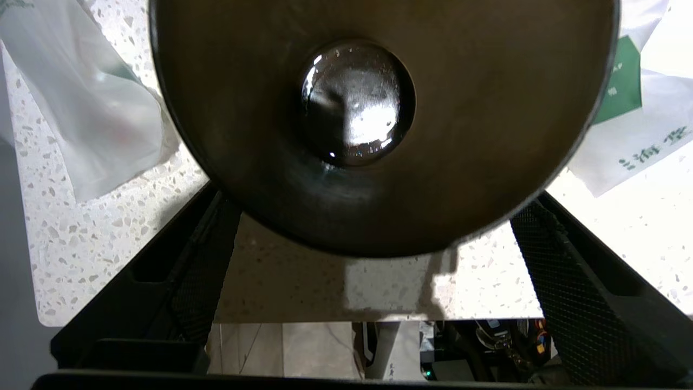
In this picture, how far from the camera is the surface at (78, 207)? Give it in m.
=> approx. 0.173 meters
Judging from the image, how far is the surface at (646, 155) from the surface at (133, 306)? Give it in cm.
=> approx. 19.4 centimeters
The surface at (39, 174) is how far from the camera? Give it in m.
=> approx. 0.170 meters
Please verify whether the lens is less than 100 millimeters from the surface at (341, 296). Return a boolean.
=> false
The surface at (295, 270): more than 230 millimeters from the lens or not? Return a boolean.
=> false
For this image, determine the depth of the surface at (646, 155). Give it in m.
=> approx. 0.149 meters
